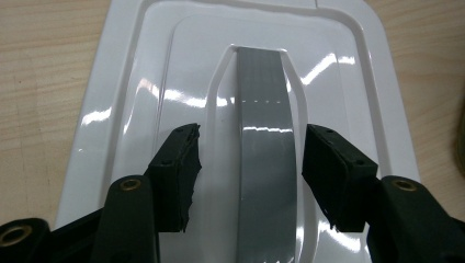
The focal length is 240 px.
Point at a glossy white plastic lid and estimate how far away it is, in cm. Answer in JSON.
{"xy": [161, 87], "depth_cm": 13.4}
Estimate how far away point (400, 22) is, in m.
0.176
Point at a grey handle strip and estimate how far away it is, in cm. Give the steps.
Location: (269, 176)
Edge pixels: (242, 155), (294, 155)
Apparent size = 294 - 242 = 52 px
Actual size ~ 2.1 cm
Distance = focal length * actual size / apparent size = 240 * 2.1 / 52 = 9.7 cm
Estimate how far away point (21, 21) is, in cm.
13.4
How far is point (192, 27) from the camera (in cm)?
14.8
